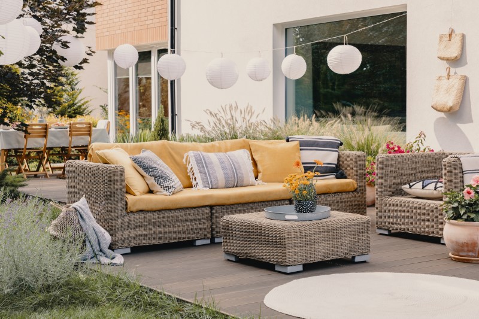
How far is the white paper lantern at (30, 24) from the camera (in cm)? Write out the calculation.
Edge pixels: (19, 19), (42, 33)
True span: about 28.4 cm
Span in the image = sqrt((42 - 19)^2 + (33 - 19)^2) = 27 px
Focal length: about 660 px
Distance = focal length * true span / span in the image = 660 * 28.4 / 27 = 694.2 cm
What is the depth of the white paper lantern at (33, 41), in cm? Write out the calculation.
Edge pixels: (31, 26), (31, 55)
True span: about 27.6 cm
Span in the image = 55 - 26 = 29 px
Distance = focal length * true span / span in the image = 660 * 27.6 / 29 = 628.1 cm
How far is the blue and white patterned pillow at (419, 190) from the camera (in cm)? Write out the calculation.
Edge pixels: (401, 188), (443, 188)
True span: about 36.6 cm
Span in the image = 443 - 401 = 42 px
Distance = focal length * true span / span in the image = 660 * 36.6 / 42 = 575.1 cm
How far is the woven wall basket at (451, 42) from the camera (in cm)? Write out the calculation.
Edge pixels: (450, 27), (450, 61)
True span: about 37.7 cm
Span in the image = 61 - 27 = 34 px
Distance = focal length * true span / span in the image = 660 * 37.7 / 34 = 731.8 cm
